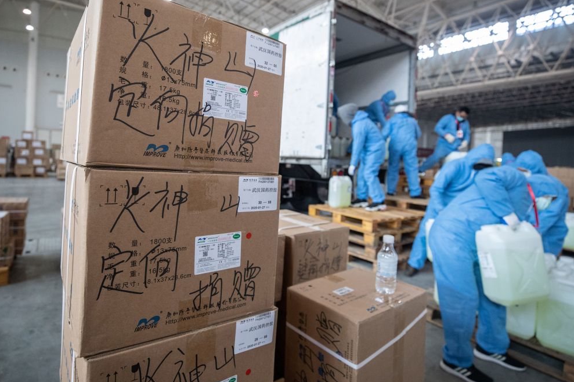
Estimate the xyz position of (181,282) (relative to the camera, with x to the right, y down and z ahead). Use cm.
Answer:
(-34, 29, 103)

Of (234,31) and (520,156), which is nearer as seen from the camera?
(234,31)

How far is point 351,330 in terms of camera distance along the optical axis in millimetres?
1286

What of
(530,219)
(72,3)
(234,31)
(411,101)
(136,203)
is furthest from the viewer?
(72,3)

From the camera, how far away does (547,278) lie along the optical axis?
2.22 metres

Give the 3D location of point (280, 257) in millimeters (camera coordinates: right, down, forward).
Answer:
(-38, 362, 1739)

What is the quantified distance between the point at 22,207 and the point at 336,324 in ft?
14.0

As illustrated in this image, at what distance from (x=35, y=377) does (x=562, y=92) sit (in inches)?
762

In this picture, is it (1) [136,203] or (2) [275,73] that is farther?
(2) [275,73]

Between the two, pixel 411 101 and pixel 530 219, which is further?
pixel 411 101

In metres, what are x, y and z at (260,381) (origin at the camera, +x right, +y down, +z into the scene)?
(-0.11, 0.76, 1.28)

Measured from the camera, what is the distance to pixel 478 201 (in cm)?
231

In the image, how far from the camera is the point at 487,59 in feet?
41.5

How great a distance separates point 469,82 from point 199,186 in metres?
15.0

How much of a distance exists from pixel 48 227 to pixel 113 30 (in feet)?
19.3

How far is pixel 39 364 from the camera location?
2.09m

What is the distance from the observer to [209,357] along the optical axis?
1.12 m

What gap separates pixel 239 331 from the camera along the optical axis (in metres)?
1.18

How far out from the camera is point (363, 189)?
4751 millimetres

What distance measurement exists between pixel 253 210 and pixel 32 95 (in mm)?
18769

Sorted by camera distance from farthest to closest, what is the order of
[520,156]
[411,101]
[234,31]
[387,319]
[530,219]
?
[411,101] > [520,156] > [530,219] > [387,319] > [234,31]

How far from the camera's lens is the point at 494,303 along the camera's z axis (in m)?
2.39

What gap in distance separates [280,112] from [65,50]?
20405mm
